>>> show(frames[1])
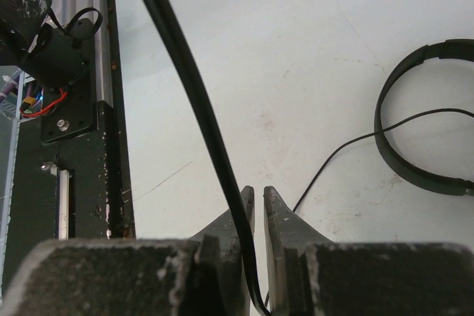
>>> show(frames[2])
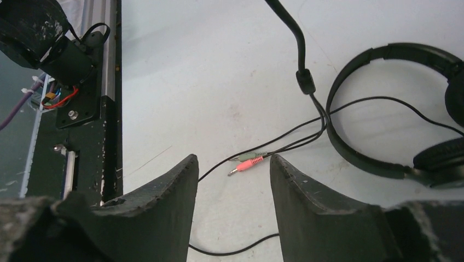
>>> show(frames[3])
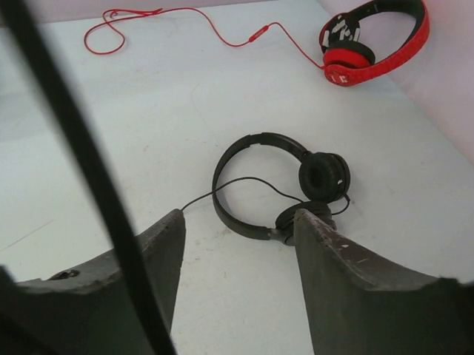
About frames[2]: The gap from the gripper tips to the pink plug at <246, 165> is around 0.13 m.
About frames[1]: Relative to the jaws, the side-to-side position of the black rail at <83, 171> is 0.21 m to the left.
